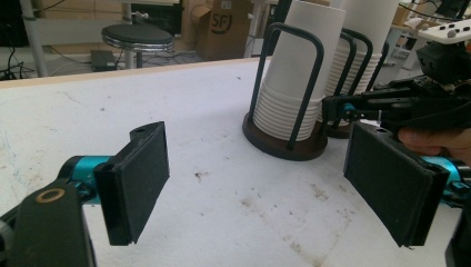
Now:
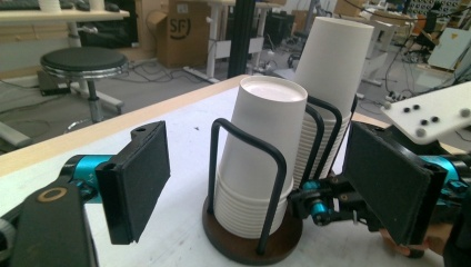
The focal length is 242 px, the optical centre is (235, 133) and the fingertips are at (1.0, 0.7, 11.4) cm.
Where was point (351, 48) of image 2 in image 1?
out of view
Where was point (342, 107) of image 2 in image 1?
[374, 40]
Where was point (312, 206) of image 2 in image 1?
[343, 107]
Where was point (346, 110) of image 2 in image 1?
[377, 47]
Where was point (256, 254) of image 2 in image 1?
[286, 148]
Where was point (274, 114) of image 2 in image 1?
[319, 17]
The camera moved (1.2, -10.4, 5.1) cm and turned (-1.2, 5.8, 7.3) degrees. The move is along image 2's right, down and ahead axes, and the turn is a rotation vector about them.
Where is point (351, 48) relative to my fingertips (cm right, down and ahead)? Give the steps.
Match in image 1: out of view, so can't triangulate
Depth ≈ 21.5 cm
Right of the camera = (x − centre x) × depth ÷ focal length = (351 − 235) × 21.5 ÷ 242 = 10.3 cm
Down from the camera = (y − centre y) × depth ÷ focal length = (48 − 133) × 21.5 ÷ 242 = -7.6 cm
From the fingertips = (right, down, depth) − fingertips = (10.3, -7.6, 21.5) − (1.0, 0.7, 11.4) = (9.3, -8.3, 10.1) cm
Would the fingertips close on that exact spot? no
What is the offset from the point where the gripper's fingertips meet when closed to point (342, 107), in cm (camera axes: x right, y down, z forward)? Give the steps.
Match in image 1: (374, 40)
Lens distortion: small
With the camera's turn undone = (374, 40) rotated by (1.2, -5.8, -7.3) degrees = (332, 24)
Disparity in y = 24 − 107 = -83 px
Pixels from centre = 24 − 133 = -109 px
Depth = (focal length × move down − pixels from centre × move ahead) ÷ disparity = (242 × (-10.4) − (-109) × 5.1) ÷ (-83) = (-2516.8 − (-555.9)) ÷ (-83) = -1960.9 ÷ (-83) = 23.6 cm
Right of the camera = (x − centre x) × depth ÷ focal length = (342 − 235) × 23.6 ÷ 242 = 10.4 cm
Down from the camera = (y − centre y) × depth ÷ focal length = (107 − 133) × 23.6 ÷ 242 = -2.5 cm
From the fingertips = (right, down, depth) − fingertips = (10.4, -2.5, 23.6) − (1.0, 0.7, 11.4) = (9.4, -3.2, 12.2) cm
Would the fingertips close on that exact spot? no
